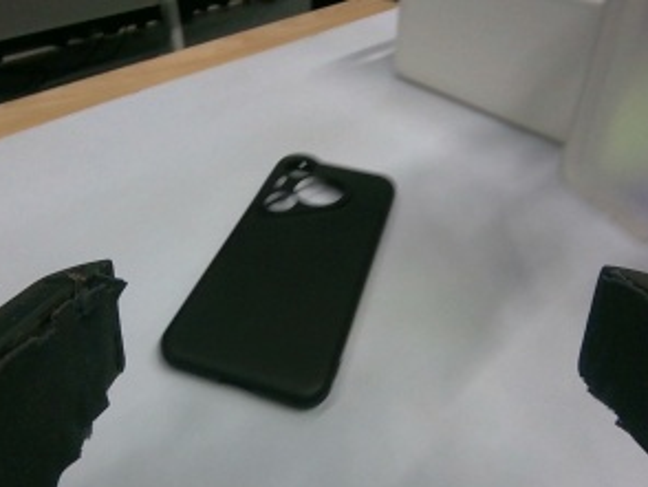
With the gripper opened to 0.13 m, will the black phone case fit between the fingers? (yes/no)

Yes.

depth from camera for the black phone case
Measure in m.

0.210 m.

